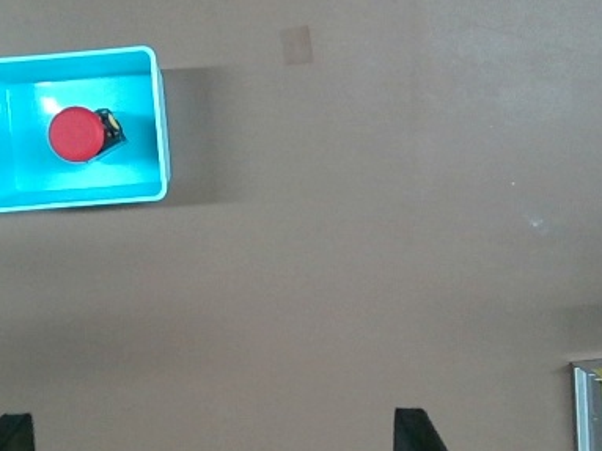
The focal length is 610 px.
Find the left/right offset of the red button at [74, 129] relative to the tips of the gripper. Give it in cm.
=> 11.6 cm to the left
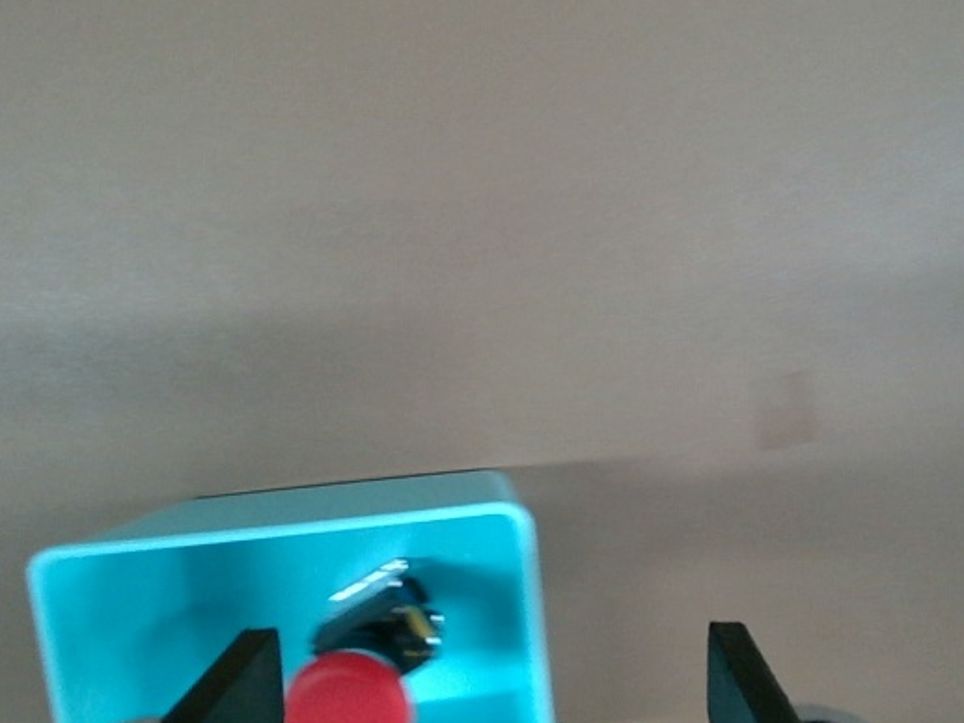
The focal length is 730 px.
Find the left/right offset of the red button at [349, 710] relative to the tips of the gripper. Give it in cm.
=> 4.7 cm to the left
